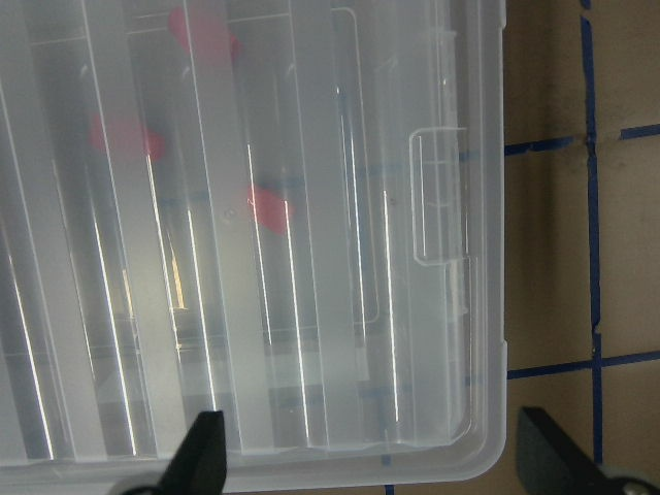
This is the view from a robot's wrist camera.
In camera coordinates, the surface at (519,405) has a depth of 20.6 in.
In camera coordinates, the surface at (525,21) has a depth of 17.4 in.
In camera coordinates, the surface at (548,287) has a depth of 19.5 in.
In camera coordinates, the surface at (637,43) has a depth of 17.6 in.
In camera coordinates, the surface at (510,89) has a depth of 17.9 in.
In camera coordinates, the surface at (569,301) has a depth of 19.6 in.
